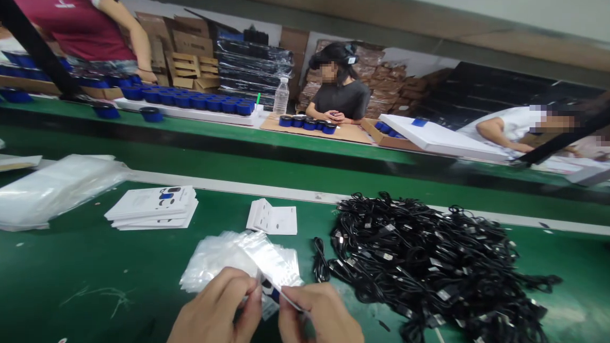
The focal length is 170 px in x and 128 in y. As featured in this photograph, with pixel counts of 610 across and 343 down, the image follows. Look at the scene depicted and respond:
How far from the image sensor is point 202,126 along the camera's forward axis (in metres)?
0.656

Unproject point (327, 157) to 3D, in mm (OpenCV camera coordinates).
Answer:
(100, -81, 743)

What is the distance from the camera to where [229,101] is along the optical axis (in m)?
0.693

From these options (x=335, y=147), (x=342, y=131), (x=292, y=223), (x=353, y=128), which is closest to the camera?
(x=292, y=223)

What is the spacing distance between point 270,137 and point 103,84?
749 millimetres

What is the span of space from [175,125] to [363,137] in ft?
2.697

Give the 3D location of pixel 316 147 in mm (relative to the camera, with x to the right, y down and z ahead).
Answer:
(45, -129, 668)

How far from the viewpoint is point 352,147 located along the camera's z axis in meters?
0.725

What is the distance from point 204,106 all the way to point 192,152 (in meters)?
0.287

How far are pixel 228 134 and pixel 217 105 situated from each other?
0.631 ft

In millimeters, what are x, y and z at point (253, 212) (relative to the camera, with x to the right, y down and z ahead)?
(-97, 103, 311)

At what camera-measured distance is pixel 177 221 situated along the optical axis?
0.924 feet

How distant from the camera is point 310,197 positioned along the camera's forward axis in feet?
1.368

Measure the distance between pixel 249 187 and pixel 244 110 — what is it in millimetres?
491

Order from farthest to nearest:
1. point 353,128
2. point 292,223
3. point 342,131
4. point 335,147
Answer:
1. point 353,128
2. point 342,131
3. point 335,147
4. point 292,223

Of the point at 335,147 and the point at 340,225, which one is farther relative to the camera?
the point at 335,147

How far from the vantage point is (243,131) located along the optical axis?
0.673 m

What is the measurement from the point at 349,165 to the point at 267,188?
45.5 cm

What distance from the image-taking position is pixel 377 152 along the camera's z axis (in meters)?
0.728

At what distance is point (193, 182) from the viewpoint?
1.266 ft

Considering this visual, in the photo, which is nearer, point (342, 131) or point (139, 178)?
point (139, 178)

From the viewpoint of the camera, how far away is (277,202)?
378 mm
